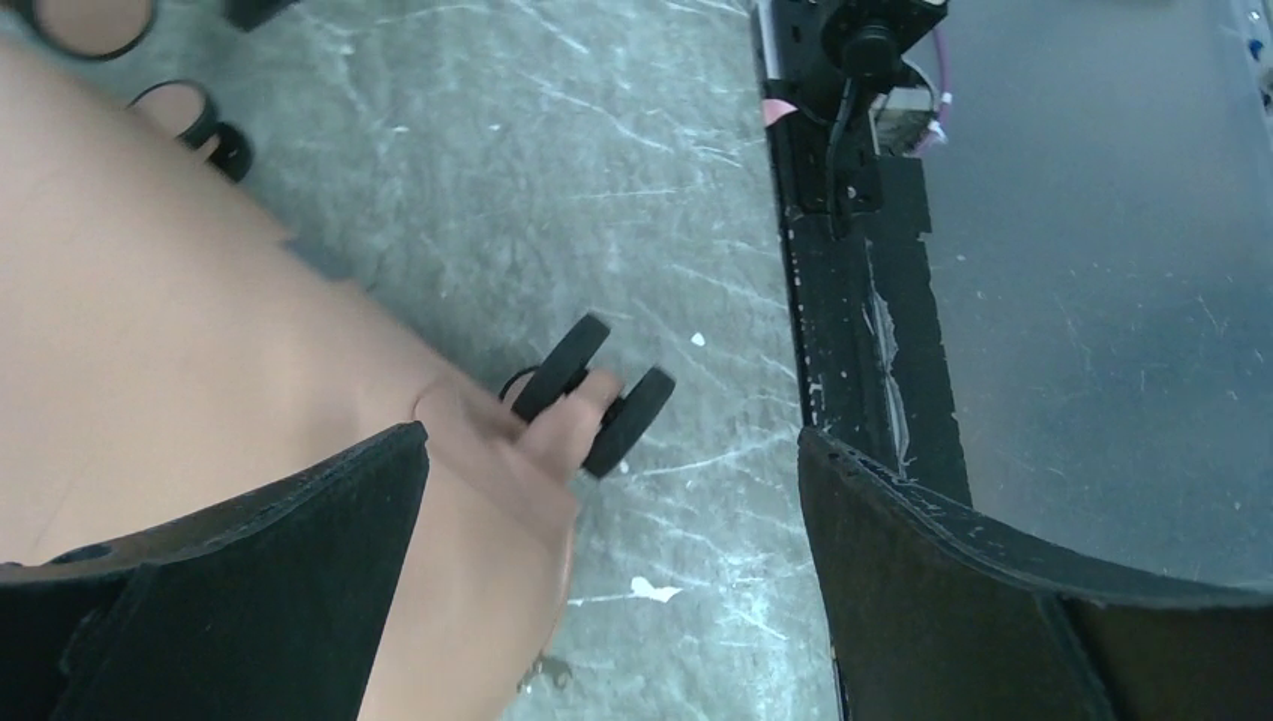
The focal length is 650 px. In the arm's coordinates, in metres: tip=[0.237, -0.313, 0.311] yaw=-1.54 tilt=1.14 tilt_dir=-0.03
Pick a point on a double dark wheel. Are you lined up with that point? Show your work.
Double dark wheel: at (559, 374)
Spot straight below the gripper: (583, 473)
Gap right in the image ~ -0.010 m
Gap up in the image ~ 0.038 m
Image right, in the arm's axes = (cos(yaw), sin(yaw)) = (cos(-1.54), sin(-1.54)) = (0.031, -1.000)
Image up, in the arm's axes = (-sin(yaw), cos(yaw)) = (1.000, 0.031)
Move = gap right * image right + gap up * image up = -0.010 * (0.031, -1.000) + 0.038 * (1.000, 0.031) = (0.038, 0.011) m
New position = tip + move = (0.237, -0.313) + (0.038, 0.011) = (0.275, -0.302) m
Length of the move = sqrt(0.038**2 + 0.011**2) = 0.040 m
Lined up (within 0.02 m)? 0.040 >= 0.02, so no
